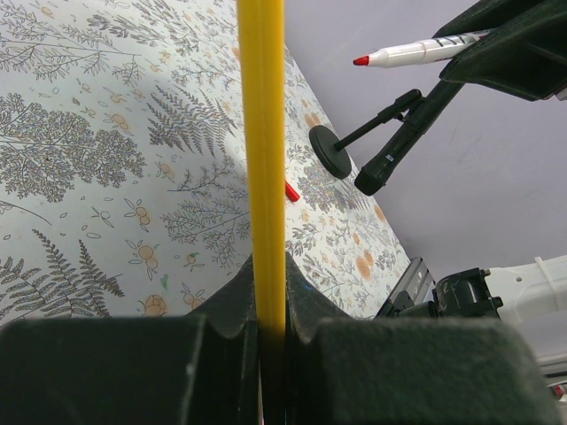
I need to know: is the point at (x=250, y=284) nearer the camera than the point at (x=236, y=350) is?
=> no
Given 60 mm, is the point at (x=263, y=300) nearer the camera than that?
=> no
how far is it the point at (x=447, y=256) to the point at (x=126, y=91)
(Unit: mm) Just the number.
=> 698
What's the distance to the point at (x=126, y=91) from the camera position? (Unit: mm) Just the number.
=> 340
How far does the point at (x=447, y=256) lie from the point of view of this shot? (Unit: mm) Just the number.
=> 753
Camera distance of the point at (x=438, y=85)? (Unit: mm) Just the number.
=> 535
